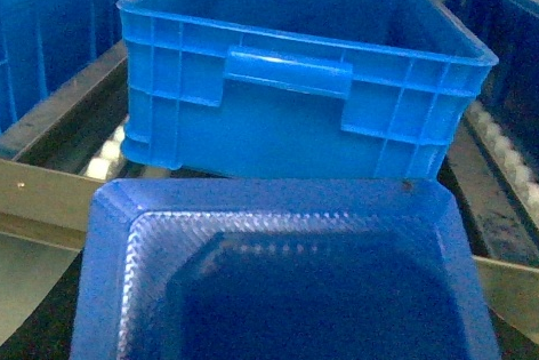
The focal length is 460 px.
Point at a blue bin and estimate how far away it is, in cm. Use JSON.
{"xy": [278, 66], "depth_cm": 37.8}
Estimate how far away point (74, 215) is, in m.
0.458
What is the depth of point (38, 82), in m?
0.554
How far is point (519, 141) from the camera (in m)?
0.575
